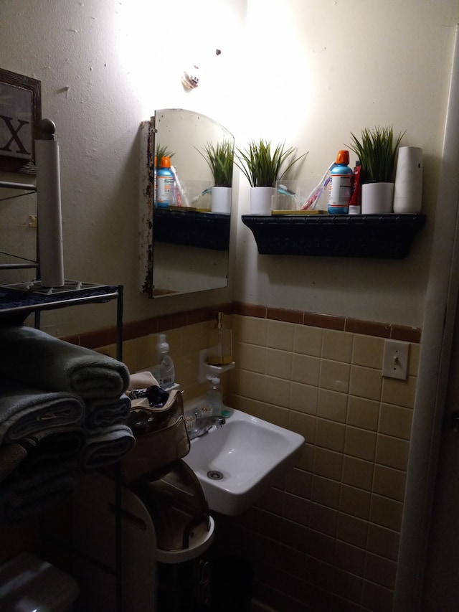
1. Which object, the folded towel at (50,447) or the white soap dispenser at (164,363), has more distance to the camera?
white soap dispenser
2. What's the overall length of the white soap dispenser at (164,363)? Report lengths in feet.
0.5
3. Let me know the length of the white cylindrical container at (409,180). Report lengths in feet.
0.6
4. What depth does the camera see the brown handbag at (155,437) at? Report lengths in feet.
4.3
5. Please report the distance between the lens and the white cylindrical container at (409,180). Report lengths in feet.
5.3
